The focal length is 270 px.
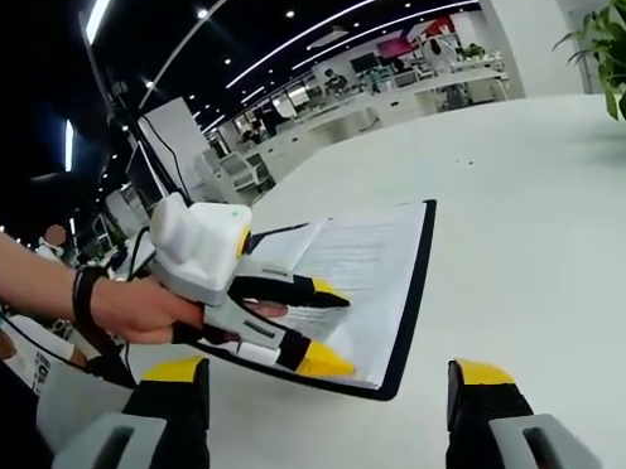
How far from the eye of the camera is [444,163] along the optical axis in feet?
1.639

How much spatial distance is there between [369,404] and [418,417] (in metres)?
0.045

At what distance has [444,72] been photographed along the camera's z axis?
2446mm

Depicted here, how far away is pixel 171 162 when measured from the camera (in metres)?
3.909

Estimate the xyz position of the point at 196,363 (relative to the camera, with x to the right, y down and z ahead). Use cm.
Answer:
(-6.5, 7.0, 12.3)

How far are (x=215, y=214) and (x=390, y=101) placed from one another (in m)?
2.389

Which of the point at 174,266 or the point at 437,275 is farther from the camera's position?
the point at 437,275

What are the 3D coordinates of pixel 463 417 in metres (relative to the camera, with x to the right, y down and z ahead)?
(0.064, 0.078, 0.080)

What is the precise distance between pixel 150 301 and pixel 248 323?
87 mm

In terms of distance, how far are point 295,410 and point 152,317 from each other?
155 mm

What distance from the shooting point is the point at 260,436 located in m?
0.197

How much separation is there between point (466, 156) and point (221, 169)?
3.566 metres

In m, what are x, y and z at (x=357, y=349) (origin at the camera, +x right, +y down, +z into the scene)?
(0.041, 0.107, 0.230)

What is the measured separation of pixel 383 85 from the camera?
4.860 meters

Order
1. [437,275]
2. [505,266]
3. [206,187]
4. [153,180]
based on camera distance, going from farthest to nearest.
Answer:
[206,187]
[153,180]
[437,275]
[505,266]

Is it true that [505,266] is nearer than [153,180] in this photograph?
Yes

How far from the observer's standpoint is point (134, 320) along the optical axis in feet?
0.609

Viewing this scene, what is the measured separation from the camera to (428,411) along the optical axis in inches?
6.11

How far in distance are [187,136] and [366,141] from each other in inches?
170.16

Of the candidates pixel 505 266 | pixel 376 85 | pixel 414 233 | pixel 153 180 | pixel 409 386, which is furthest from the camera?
pixel 376 85

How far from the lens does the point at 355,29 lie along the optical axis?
4.776 metres

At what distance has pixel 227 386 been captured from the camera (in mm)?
272

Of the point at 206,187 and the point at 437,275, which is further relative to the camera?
the point at 206,187
